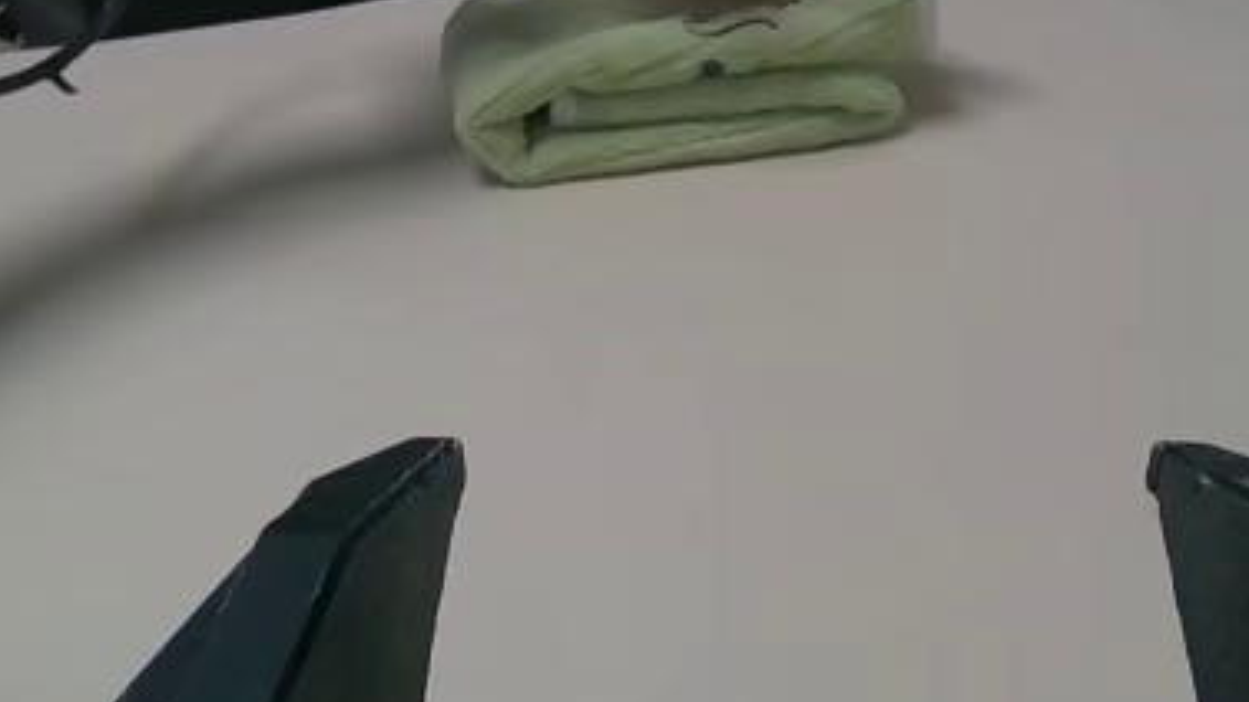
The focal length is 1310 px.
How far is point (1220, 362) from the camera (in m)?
0.352
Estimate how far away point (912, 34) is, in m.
0.496
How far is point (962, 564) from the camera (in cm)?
28.1
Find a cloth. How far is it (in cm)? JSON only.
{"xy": [591, 71], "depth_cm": 47.5}
